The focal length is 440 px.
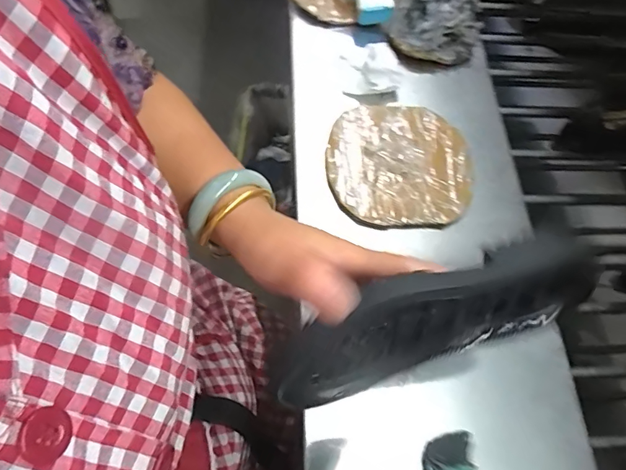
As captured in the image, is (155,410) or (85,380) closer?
(85,380)

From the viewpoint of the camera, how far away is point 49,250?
214 mm

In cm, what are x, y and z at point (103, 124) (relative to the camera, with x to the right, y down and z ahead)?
(-10.9, -5.7, 23.2)

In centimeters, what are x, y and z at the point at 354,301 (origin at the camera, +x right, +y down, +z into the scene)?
(2.2, 3.5, 23.2)

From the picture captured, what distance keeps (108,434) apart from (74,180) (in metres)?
0.129

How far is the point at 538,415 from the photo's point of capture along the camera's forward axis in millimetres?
397

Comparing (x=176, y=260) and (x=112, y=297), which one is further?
(x=176, y=260)

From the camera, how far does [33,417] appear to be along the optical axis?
0.196m

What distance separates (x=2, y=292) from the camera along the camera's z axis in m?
0.195

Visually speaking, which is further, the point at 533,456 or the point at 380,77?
the point at 380,77

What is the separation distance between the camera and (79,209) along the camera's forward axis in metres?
0.214

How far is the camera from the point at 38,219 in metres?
0.210

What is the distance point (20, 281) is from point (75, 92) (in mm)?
93

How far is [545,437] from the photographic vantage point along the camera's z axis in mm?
392

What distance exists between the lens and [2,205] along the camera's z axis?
0.200 metres

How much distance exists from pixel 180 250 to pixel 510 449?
34.8 centimetres

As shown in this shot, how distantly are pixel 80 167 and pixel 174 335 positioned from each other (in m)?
0.103

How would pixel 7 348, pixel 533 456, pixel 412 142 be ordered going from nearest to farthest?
pixel 7 348 → pixel 533 456 → pixel 412 142

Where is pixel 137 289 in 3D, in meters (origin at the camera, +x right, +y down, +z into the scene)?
(-0.094, 0.029, 0.238)

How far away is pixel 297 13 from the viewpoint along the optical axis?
1.798 feet

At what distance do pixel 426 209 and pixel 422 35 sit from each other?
0.760ft

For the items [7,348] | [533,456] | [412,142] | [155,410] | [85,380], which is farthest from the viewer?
[412,142]

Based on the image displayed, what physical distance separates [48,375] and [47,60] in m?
0.144
